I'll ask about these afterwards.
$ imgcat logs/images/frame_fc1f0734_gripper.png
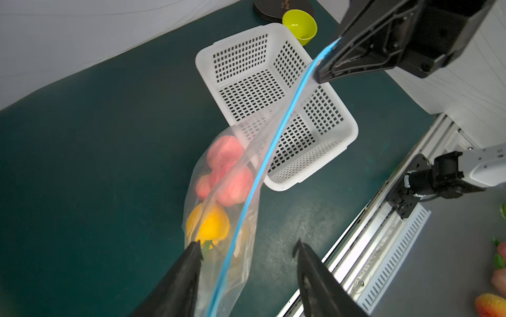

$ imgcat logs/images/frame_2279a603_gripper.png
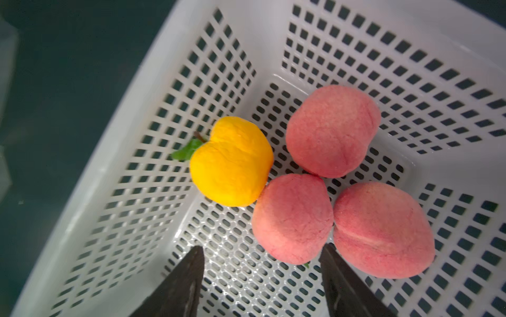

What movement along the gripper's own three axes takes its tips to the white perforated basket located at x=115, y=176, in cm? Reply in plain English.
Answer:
Along the gripper's own axes, the white perforated basket located at x=115, y=176 is offset from the fingertips by 9.7 centimeters to the left, 2.3 centimeters up and 3.8 centimeters forward.
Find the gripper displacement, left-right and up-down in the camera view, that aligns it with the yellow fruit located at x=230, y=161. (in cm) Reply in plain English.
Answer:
To point right at the yellow fruit located at x=230, y=161, I need to shift 2.0 centimeters to the left and 2.4 centimeters up.
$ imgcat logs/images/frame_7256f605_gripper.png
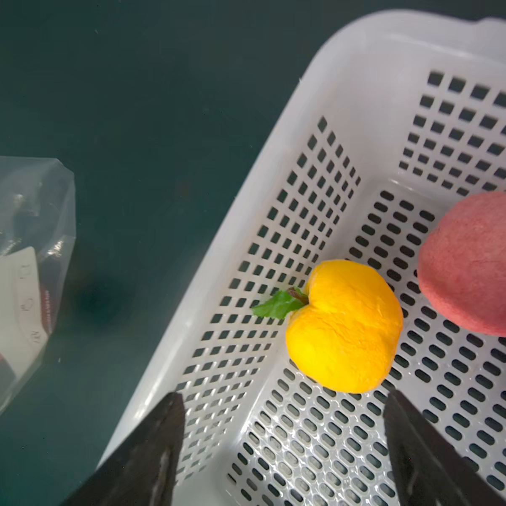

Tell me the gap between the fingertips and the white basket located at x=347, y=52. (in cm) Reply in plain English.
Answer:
From the end effector fingertips to the white basket located at x=347, y=52 it is 14.9 centimeters.
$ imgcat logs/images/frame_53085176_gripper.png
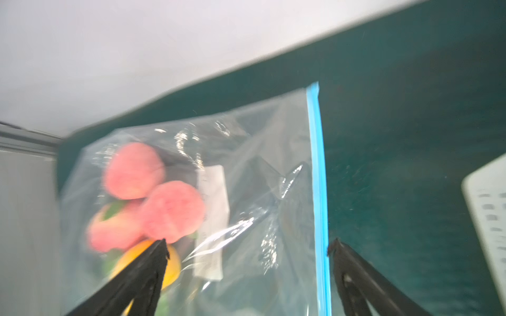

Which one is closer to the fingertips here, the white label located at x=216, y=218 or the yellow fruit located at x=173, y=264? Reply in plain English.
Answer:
The hand is nearer to either the white label located at x=216, y=218 or the yellow fruit located at x=173, y=264, and that one is the white label.
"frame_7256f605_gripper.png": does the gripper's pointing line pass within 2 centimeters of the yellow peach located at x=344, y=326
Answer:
No.
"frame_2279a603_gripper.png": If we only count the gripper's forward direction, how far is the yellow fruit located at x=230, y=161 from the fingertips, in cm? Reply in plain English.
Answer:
The approach-axis offset between the TCP and the yellow fruit located at x=230, y=161 is 5.6 centimeters.
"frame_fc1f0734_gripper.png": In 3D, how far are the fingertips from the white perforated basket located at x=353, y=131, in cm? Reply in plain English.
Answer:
The white perforated basket located at x=353, y=131 is located 39.9 centimeters from the end effector's fingertips.
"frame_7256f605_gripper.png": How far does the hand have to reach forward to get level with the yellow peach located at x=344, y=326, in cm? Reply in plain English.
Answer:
The approach depth from the fingertips to the yellow peach located at x=344, y=326 is about 5.9 centimeters.
